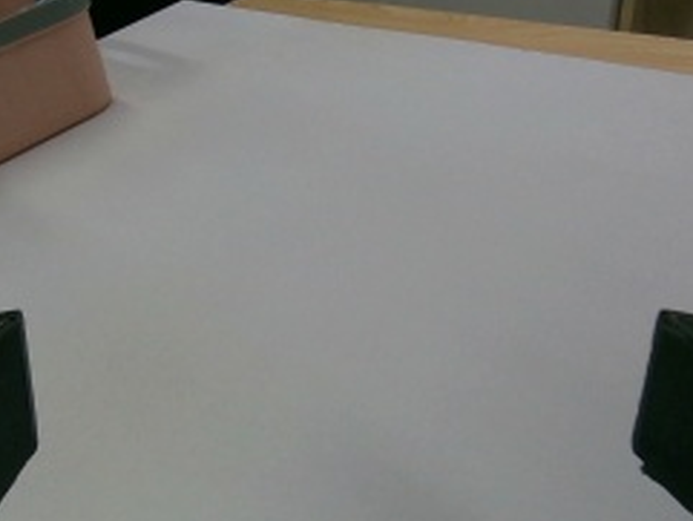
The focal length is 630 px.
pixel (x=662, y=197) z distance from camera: 12 inches
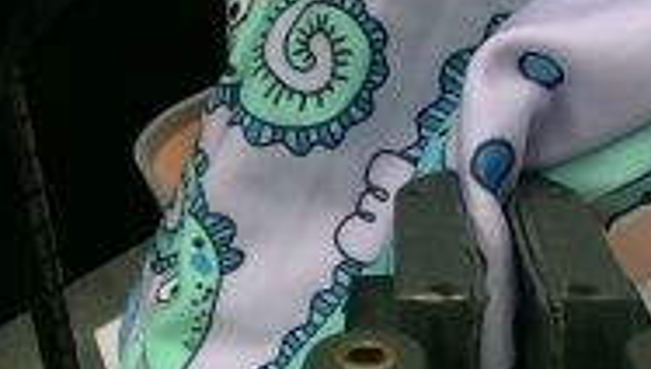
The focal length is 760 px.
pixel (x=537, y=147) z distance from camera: 4 inches
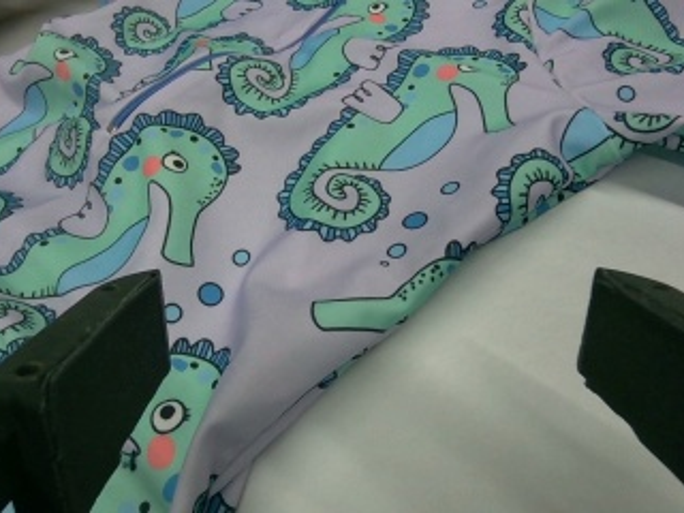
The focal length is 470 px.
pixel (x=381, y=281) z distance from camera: 5 inches
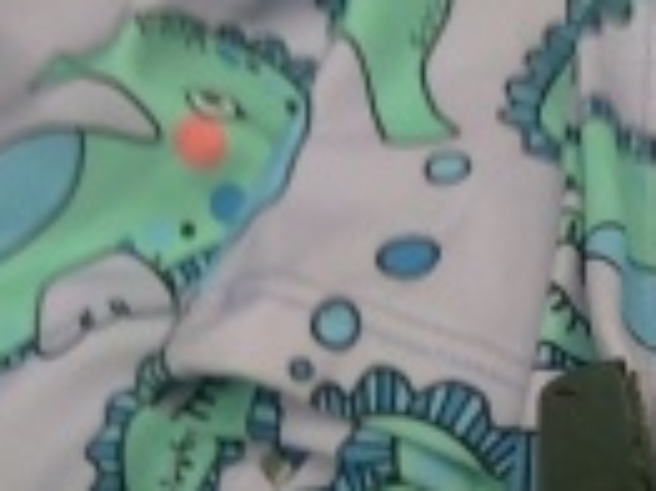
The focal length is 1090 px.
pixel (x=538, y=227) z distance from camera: 6 inches
